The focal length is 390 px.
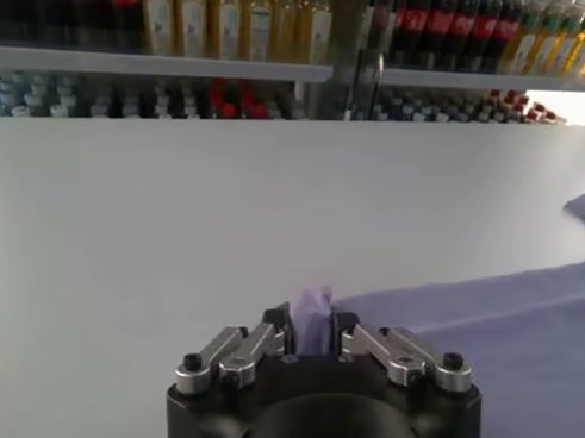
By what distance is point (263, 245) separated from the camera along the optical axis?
0.928 feet

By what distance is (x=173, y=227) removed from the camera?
0.283 meters

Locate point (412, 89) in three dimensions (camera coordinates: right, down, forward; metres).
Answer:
(0.402, -0.431, 1.324)

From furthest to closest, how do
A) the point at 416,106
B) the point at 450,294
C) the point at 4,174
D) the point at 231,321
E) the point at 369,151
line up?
1. the point at 416,106
2. the point at 369,151
3. the point at 4,174
4. the point at 450,294
5. the point at 231,321

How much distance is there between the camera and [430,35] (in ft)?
3.369

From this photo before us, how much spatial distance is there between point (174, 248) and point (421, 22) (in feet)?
3.201

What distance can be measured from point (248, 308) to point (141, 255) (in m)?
0.082

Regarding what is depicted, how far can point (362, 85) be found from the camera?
920mm

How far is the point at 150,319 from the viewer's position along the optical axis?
218 millimetres

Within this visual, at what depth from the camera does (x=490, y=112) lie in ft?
4.343

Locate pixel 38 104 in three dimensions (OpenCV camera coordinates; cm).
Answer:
(-58.3, -26.4, 89.1)

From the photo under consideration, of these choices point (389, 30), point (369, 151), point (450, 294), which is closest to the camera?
point (450, 294)

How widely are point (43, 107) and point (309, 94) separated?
0.694 meters

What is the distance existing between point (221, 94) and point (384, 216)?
808 mm

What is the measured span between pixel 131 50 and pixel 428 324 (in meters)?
0.839

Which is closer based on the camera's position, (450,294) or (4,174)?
(450,294)

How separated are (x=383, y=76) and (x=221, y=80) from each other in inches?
16.88

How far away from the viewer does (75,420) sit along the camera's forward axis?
17.0cm

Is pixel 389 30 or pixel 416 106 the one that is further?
pixel 416 106

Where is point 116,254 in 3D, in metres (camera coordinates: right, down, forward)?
(-0.115, 0.023, 0.253)

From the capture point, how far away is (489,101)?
1.393 m

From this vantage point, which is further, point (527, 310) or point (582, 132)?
point (582, 132)

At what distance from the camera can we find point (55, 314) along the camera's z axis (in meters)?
0.211
